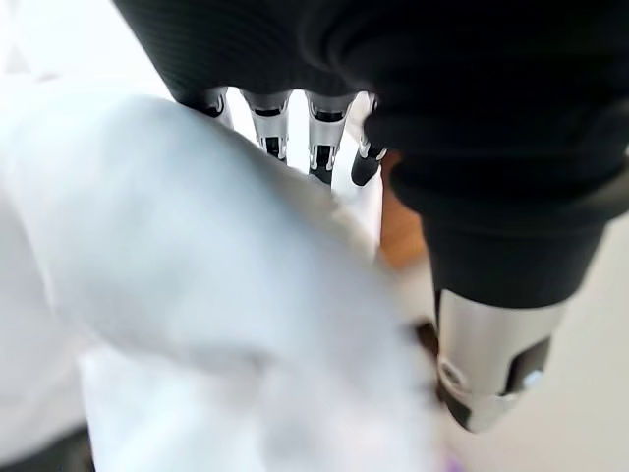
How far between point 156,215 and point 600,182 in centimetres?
11.0

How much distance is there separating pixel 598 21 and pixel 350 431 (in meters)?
0.131

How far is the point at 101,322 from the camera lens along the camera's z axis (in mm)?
112

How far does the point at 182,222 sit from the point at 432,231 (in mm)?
75

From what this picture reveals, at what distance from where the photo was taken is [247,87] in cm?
8.2

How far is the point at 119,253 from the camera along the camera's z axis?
104 mm

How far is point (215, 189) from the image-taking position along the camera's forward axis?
9.7cm

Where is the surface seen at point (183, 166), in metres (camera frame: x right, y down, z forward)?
(-0.043, -0.027, 0.097)

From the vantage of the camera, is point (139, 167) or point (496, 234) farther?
point (139, 167)

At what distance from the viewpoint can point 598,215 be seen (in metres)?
0.055

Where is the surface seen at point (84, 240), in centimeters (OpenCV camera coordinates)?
(-8.0, -0.4, 10.6)

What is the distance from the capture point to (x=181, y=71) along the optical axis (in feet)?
0.262

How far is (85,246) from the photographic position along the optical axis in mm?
106

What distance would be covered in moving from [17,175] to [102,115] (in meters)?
0.045

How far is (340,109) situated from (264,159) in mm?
52

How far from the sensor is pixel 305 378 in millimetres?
111

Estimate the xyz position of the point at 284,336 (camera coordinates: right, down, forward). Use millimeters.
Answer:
(-12, 28, 102)

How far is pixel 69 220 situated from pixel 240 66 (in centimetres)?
8.1

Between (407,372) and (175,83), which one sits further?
(407,372)

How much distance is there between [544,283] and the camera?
69 mm

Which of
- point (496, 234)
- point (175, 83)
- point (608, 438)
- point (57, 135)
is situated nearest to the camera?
point (496, 234)

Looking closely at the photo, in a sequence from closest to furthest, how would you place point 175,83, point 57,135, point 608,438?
point 175,83, point 57,135, point 608,438
